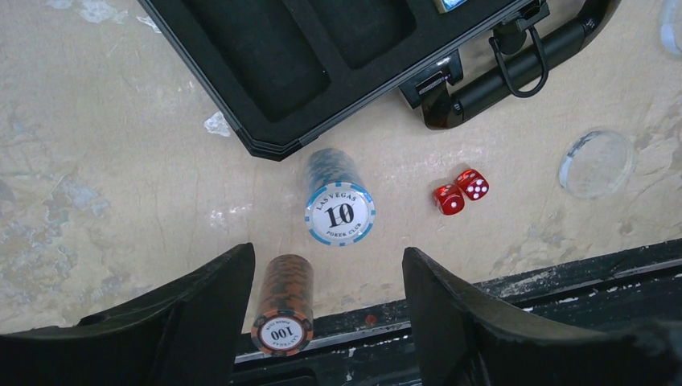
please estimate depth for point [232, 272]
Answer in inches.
The camera is 4.6 inches from point [232, 272].
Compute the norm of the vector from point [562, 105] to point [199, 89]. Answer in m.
Best guess: 0.260 metres.
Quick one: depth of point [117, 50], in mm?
211 millimetres, roughly.
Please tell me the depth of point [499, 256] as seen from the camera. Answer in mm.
304 millimetres.
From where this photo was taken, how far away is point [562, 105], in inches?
Roughly 10.1 inches from the viewpoint.
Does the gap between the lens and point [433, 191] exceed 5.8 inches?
Yes
